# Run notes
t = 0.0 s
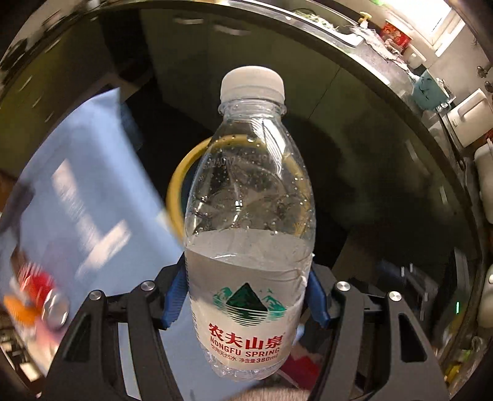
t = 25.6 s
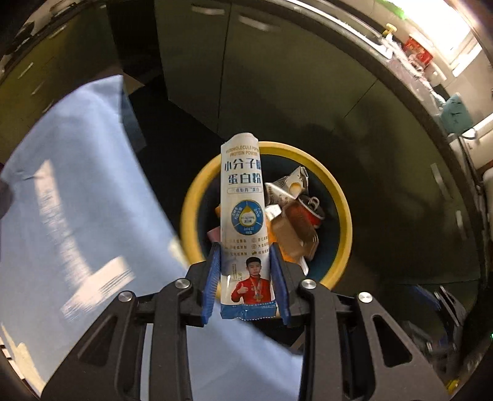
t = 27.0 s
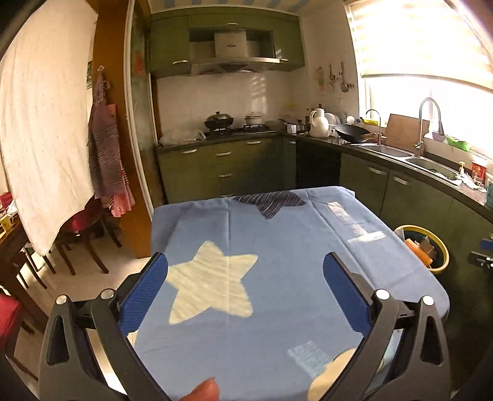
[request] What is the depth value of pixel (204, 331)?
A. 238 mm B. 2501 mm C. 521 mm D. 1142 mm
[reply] A
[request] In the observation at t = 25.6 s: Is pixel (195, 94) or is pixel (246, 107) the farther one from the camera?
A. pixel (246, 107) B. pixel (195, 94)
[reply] B
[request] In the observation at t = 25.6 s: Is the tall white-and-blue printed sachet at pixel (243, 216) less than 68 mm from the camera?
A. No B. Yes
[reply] A
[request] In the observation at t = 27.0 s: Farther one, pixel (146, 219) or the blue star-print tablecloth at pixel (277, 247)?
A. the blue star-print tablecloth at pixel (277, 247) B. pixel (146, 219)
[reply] B
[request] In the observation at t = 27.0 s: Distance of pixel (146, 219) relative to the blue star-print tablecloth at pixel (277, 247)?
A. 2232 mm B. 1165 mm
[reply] B
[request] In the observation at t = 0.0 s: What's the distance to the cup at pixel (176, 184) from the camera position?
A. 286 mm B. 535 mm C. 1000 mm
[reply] A
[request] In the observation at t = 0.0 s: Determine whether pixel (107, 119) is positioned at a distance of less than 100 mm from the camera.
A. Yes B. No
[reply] B
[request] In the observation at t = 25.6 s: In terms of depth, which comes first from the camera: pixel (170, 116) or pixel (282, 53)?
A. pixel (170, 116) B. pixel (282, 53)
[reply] B
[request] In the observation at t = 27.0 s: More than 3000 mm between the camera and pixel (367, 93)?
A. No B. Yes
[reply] A
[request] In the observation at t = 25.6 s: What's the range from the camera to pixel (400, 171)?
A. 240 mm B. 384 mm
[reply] B
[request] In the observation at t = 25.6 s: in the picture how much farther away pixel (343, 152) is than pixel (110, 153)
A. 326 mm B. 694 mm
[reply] A
